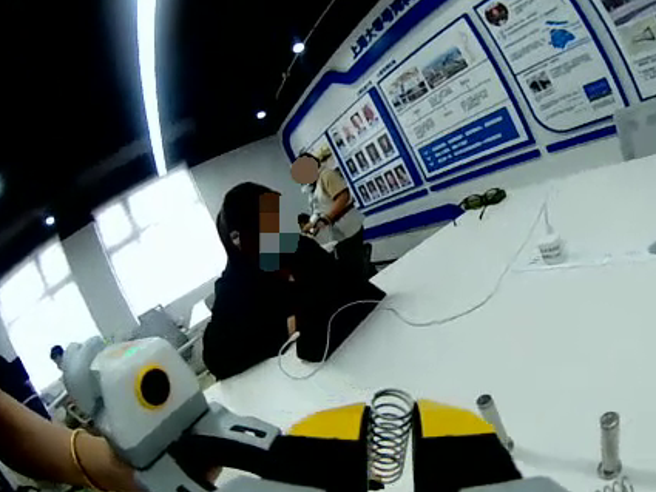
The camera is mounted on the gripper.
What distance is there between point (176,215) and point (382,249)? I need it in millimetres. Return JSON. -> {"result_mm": 2939}
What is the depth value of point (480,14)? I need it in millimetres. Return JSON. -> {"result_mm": 1643}
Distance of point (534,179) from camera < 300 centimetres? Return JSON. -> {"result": true}
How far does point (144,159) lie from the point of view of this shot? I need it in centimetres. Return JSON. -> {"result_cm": 403.0}
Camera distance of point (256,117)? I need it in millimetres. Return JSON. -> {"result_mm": 4482}
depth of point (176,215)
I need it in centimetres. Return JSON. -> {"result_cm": 430.6}
